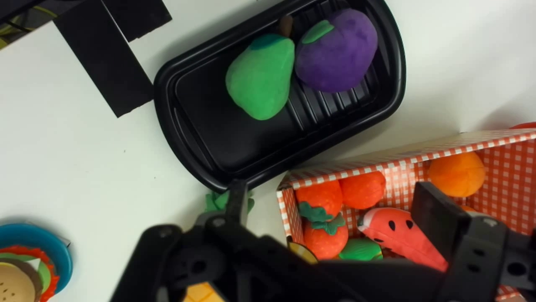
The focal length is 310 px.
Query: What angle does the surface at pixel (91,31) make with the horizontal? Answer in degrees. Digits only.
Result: 1
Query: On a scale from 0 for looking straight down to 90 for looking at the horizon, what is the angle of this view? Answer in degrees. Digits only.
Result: 16
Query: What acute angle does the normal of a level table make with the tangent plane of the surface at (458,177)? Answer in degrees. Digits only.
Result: 61
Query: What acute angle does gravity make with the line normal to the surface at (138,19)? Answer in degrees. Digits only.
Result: 1
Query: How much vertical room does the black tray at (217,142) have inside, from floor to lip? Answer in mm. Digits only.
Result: 31
